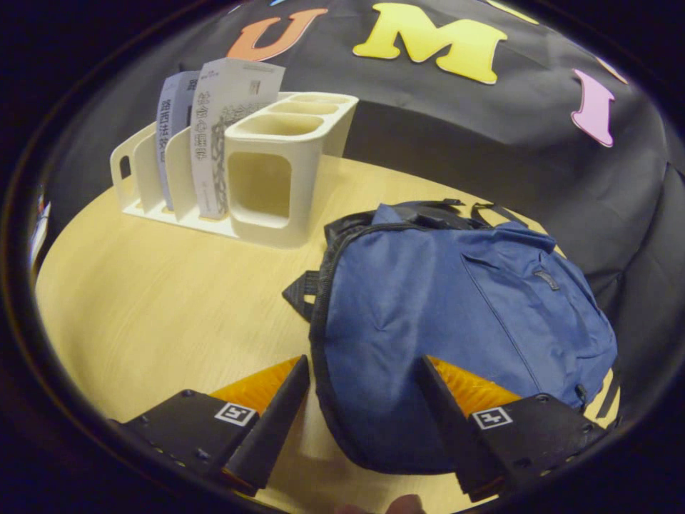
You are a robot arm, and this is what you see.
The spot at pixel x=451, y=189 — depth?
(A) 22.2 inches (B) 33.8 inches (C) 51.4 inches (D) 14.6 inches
(A)
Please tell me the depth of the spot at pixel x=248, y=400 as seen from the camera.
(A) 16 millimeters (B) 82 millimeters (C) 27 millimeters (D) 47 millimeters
(B)
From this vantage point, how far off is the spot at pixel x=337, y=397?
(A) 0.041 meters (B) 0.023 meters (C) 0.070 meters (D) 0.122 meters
(D)
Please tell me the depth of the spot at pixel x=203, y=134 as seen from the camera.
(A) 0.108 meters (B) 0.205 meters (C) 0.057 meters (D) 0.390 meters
(B)
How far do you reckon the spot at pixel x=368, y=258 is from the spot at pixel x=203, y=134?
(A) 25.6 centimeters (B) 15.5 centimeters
(A)
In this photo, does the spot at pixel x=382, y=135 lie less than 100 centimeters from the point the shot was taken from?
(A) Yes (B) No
(A)
